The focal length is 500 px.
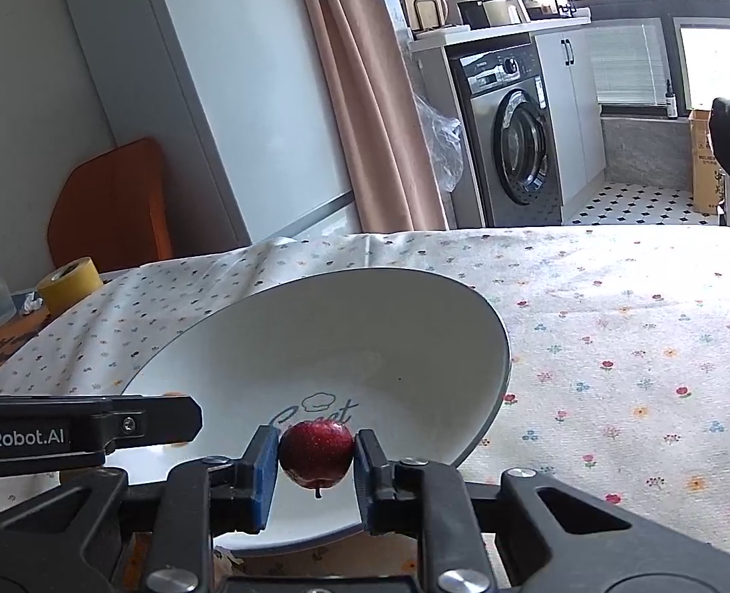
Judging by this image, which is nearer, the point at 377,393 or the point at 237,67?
the point at 377,393

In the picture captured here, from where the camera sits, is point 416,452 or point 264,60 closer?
point 416,452

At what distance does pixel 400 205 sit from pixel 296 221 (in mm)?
281

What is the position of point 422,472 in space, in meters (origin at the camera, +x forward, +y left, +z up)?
(0.095, -0.012, -0.035)

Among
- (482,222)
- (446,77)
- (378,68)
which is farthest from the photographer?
(482,222)

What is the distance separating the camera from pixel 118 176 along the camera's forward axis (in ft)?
3.625

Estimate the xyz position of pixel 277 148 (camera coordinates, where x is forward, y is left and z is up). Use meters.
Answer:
(1.058, 0.190, 0.331)

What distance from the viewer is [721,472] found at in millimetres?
154

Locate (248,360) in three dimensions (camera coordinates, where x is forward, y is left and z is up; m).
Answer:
(0.297, 0.071, -0.039)

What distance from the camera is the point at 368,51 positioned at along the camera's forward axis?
3.657 feet

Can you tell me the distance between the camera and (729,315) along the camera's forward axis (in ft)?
0.760

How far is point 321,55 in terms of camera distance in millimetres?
1088

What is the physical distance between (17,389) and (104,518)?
41.3 cm

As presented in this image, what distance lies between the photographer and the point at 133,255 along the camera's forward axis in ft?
3.516

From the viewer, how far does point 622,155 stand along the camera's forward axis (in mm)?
2314

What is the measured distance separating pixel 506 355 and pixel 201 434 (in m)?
0.164

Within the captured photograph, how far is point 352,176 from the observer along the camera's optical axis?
47.48 inches

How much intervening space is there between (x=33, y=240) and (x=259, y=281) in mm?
1111

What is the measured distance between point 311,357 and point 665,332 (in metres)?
0.208

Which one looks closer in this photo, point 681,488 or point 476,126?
point 681,488

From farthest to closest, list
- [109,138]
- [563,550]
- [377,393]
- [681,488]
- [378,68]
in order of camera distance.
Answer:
[109,138] → [378,68] → [377,393] → [681,488] → [563,550]

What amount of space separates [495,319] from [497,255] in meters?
0.157

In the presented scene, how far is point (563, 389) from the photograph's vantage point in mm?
229
